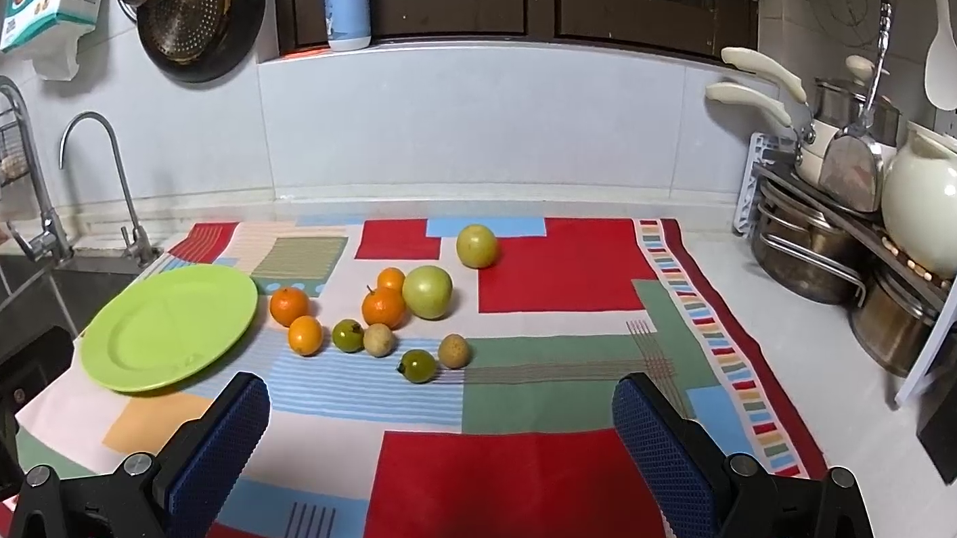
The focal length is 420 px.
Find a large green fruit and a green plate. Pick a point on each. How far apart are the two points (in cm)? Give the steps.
Large green fruit: pixel (429, 287), depth ≈ 38.2 cm
Green plate: pixel (166, 327), depth ≈ 37.9 cm
Difference in the image plane ≈ 29.4 cm
Depth difference = 38.2 − 37.9 = 0.3 cm
Total distance = √(difference in the image plane² + depth difference²) = √(29.4² + 0.3²) = 29.4 cm
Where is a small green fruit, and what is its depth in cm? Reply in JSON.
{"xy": [346, 335], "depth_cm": 35.2}
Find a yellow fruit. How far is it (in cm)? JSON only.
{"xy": [455, 354], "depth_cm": 33.1}
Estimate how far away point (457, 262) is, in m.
0.498
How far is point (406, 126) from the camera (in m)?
0.535
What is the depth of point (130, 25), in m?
0.456
